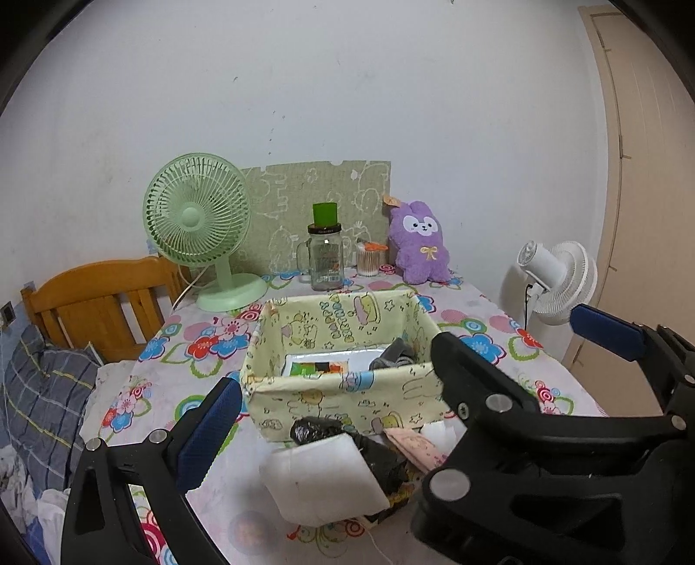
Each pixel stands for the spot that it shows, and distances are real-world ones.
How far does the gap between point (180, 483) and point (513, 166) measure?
3.177 ft

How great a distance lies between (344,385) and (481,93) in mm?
854

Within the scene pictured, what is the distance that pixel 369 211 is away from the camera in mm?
669

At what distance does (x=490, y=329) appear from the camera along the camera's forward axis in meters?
0.432

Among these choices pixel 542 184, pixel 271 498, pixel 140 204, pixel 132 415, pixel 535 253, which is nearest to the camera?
pixel 271 498

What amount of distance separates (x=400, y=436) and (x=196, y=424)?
0.672ft

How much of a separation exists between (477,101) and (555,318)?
2.271 ft

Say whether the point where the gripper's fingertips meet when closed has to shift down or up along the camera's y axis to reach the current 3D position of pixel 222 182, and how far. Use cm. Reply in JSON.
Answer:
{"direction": "up", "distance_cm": 23.9}

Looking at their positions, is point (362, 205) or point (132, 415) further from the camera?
point (362, 205)

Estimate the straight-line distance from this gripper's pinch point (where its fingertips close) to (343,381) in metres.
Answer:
0.091

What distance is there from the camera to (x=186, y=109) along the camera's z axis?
443mm

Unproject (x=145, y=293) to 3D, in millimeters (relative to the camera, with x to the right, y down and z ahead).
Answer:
(-592, -31, 607)

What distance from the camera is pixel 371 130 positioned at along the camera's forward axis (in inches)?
22.35

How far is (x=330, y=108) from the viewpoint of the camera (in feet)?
1.722

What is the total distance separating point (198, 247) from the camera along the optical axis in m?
0.418

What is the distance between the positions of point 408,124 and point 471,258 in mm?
450

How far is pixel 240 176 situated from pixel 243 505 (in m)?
0.472

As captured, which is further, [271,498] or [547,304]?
[547,304]

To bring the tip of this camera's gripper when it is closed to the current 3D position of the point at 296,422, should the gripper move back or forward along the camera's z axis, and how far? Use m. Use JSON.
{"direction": "forward", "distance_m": 0.074}

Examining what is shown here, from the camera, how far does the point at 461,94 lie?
1.758ft

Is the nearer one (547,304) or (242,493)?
(242,493)

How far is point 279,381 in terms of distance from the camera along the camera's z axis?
0.211 m

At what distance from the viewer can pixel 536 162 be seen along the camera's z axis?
2.156 ft

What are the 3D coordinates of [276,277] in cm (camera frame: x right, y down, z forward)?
(-19.3, -6.9, 67.4)

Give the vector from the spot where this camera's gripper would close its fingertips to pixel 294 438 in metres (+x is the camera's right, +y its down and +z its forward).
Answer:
(-0.045, 0.075, 0.065)

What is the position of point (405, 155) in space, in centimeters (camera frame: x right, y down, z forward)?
(14.4, -38.6, 61.2)

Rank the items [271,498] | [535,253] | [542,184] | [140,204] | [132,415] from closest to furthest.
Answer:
[271,498] < [132,415] < [140,204] < [535,253] < [542,184]
